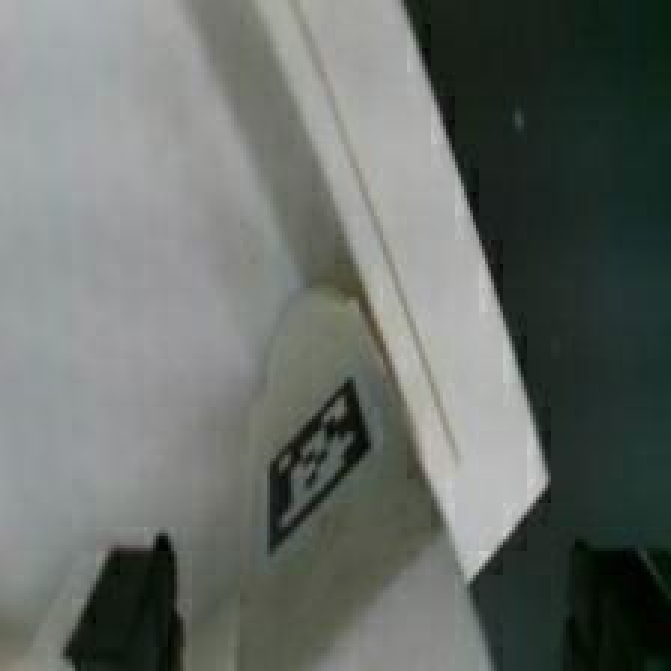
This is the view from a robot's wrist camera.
The camera sees the surface at <220, 561> at a depth of fifteen centimetres.
The camera sees the surface at <166, 187> at a depth of thirteen centimetres.
The camera sees the surface at <486, 426> at a depth of thirteen centimetres.
The camera sees the surface at <438, 127> at a depth of eleven centimetres.
